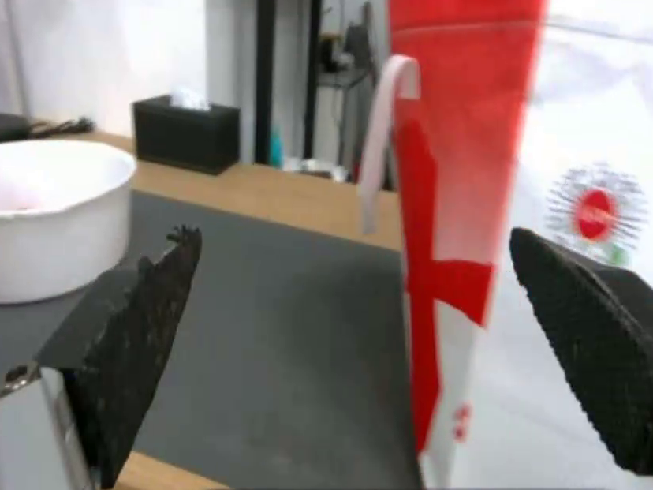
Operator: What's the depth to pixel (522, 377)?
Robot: Approx. 231 mm
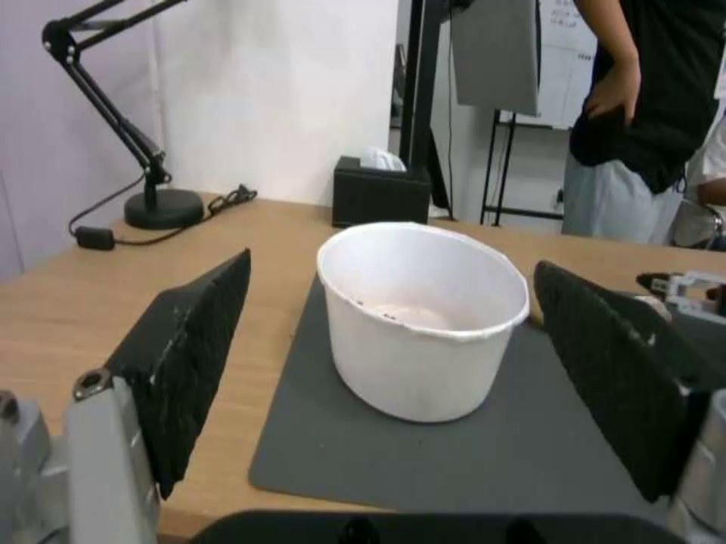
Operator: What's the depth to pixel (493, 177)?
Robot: Approx. 2807 mm
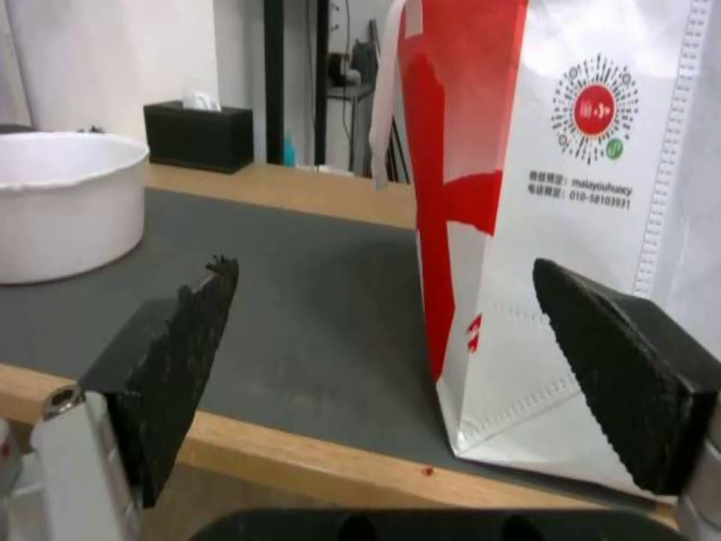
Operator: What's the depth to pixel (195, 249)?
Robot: Approx. 523 mm
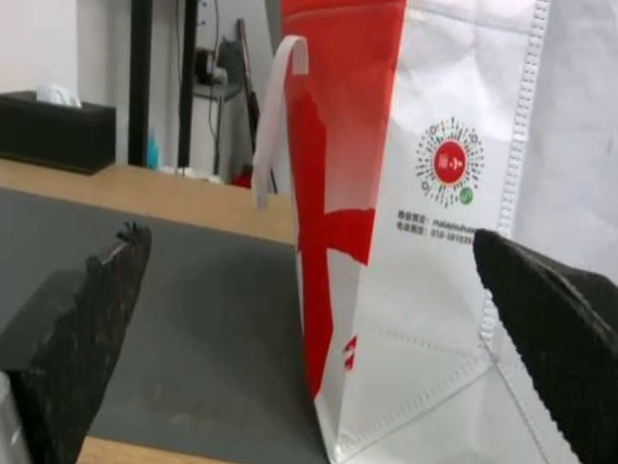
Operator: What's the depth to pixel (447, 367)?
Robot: Approx. 289 mm
